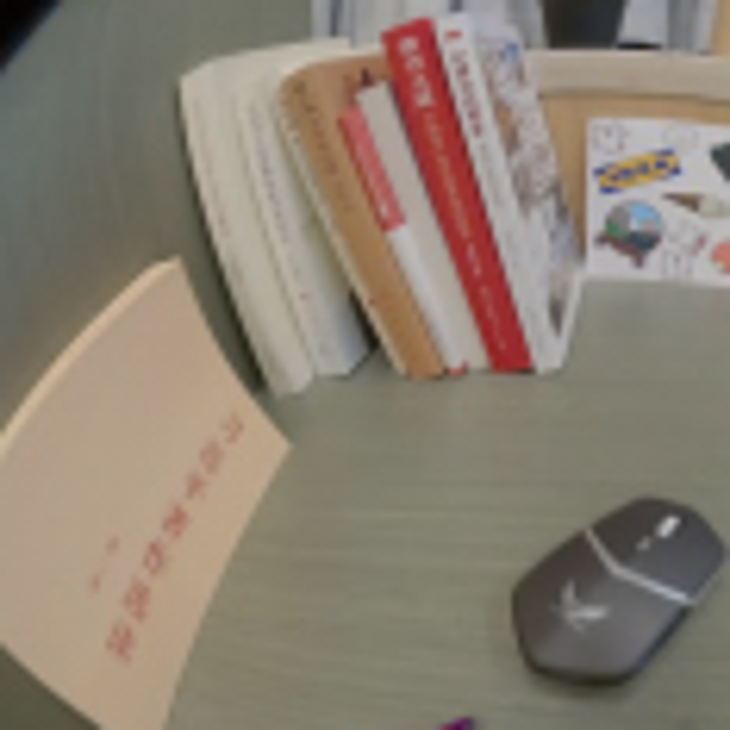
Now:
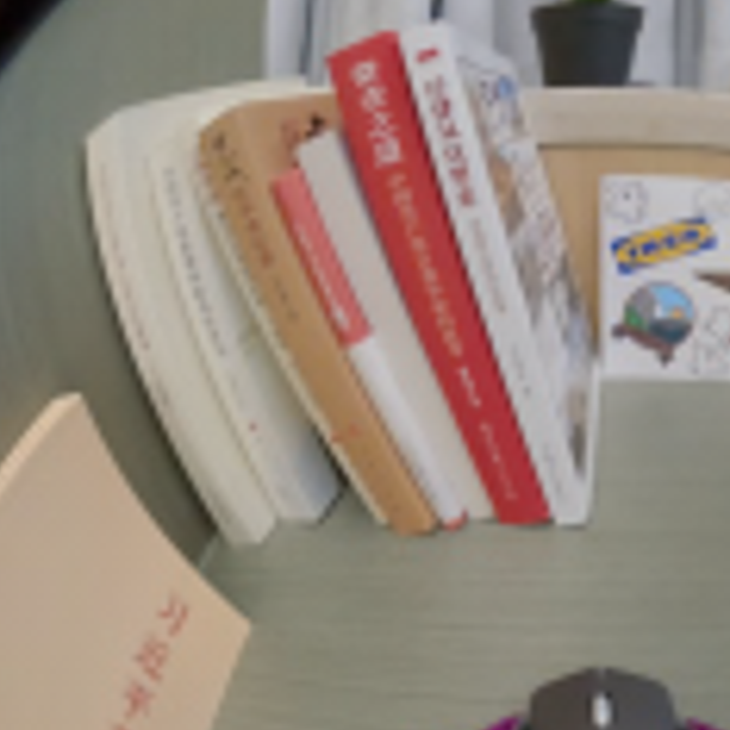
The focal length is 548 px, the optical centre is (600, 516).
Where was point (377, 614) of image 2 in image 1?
[393, 432]
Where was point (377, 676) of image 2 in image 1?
[389, 471]
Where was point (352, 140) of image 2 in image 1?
[398, 89]
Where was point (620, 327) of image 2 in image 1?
[602, 236]
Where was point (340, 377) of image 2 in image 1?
[379, 254]
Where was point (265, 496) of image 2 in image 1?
[307, 354]
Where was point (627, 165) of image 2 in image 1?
[609, 109]
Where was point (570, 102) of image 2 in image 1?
[563, 61]
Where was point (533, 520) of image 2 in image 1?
[518, 369]
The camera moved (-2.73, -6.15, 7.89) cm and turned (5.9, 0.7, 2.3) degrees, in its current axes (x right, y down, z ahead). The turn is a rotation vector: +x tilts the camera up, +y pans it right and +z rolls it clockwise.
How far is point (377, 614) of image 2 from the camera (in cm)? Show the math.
In image 1: (393, 432)
Lens distortion: too large to triangulate
Estimated depth ≈ 24.7 cm
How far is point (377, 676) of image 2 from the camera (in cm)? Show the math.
In image 1: (389, 471)
Lens distortion: too large to triangulate
Estimated depth ≈ 22.3 cm
